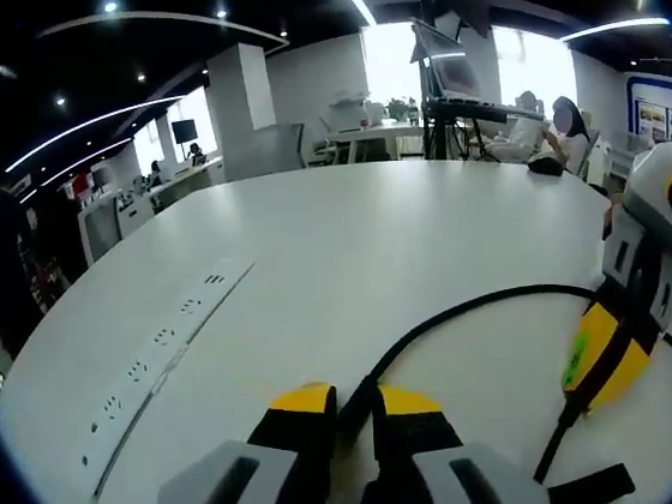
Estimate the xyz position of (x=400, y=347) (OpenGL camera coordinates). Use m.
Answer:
(0.038, -0.057, -0.141)

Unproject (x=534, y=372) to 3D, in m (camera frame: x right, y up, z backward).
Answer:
(0.113, -0.068, -0.099)

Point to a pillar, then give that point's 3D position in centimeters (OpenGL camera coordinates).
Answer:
(240, 95), at (-151.7, 246.8, -323.3)

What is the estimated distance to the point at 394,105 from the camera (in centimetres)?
248.7

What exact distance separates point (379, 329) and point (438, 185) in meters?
0.308

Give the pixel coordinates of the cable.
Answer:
(473,304)

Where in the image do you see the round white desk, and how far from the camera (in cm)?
(342,246), 26.0 cm

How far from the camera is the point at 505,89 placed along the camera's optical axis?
111.46 inches

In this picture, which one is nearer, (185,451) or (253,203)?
(185,451)

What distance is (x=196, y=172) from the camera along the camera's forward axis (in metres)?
2.245

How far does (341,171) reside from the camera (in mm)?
561

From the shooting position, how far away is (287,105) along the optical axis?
13.545 feet

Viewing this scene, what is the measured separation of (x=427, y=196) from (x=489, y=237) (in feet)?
0.454

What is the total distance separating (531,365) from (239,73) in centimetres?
442.7

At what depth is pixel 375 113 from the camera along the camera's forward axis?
2.028 metres

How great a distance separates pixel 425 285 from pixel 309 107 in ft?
15.489

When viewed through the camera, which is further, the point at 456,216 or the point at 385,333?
the point at 456,216

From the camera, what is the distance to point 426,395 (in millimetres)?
111

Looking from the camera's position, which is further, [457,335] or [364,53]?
[364,53]

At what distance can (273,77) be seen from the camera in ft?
12.870
